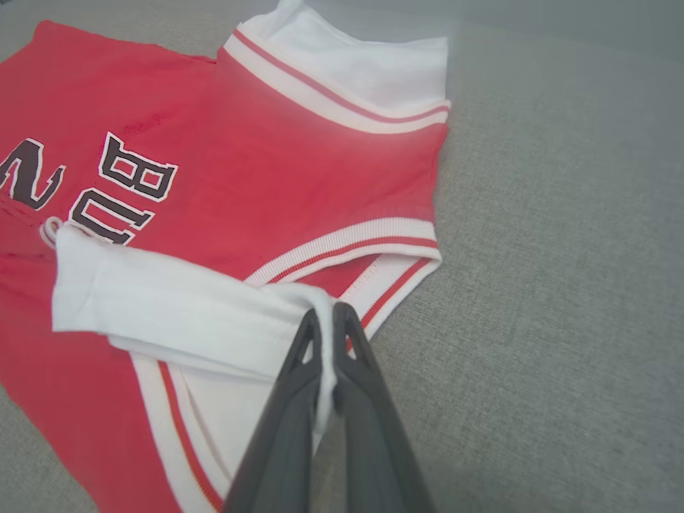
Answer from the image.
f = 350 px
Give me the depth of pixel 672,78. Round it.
22 centimeters.
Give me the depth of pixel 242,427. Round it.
13 centimeters.
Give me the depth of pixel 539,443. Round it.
13 centimeters.
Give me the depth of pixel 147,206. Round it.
19 centimeters.
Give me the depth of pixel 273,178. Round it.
19 centimeters.
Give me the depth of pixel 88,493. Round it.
13 centimeters.
